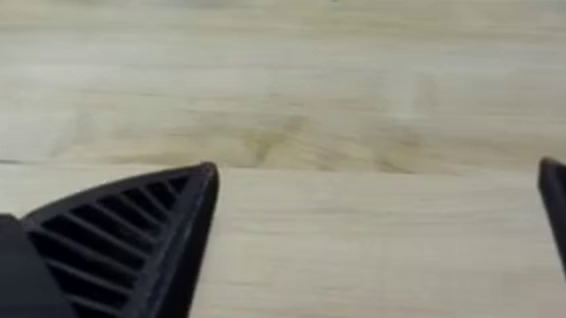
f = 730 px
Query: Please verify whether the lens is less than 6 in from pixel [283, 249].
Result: No.
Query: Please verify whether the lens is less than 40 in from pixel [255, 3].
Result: Yes.
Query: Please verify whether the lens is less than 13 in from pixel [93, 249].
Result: Yes.
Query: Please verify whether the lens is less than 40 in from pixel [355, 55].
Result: Yes.
